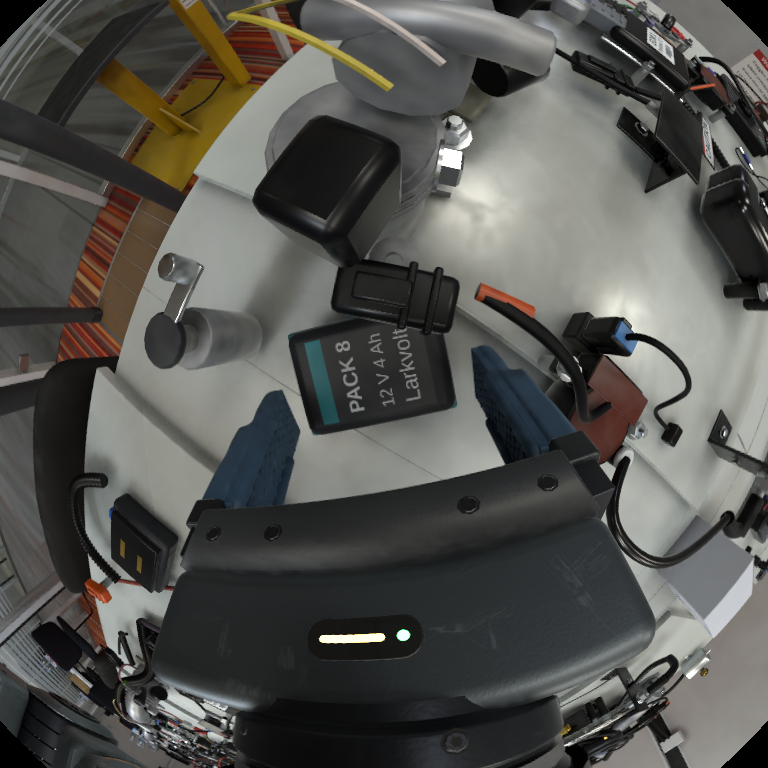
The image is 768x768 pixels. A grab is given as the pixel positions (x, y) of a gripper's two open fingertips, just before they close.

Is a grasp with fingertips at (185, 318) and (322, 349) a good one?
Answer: No

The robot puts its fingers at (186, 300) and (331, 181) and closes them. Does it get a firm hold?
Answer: No

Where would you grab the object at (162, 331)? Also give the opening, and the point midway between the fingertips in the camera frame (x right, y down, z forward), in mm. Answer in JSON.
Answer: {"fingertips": [[155, 304], [224, 326]], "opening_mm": 47, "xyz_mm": [-93, -33, 122]}

